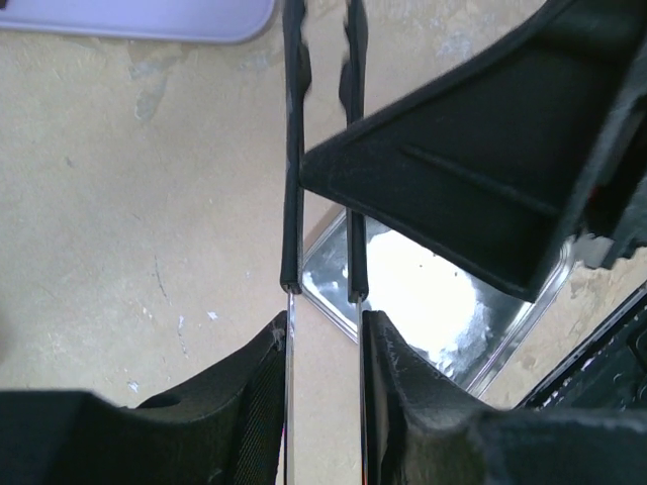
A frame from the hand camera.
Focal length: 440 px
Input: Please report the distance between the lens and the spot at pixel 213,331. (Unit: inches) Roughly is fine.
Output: 13 inches
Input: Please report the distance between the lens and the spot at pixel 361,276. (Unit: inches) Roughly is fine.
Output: 5 inches
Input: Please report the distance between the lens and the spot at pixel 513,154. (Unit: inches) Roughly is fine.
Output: 4 inches
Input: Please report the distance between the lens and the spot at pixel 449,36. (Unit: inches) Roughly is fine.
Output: 13 inches
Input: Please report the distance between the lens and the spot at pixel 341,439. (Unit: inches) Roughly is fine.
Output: 14 inches
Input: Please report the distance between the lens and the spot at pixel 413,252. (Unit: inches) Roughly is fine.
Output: 13 inches
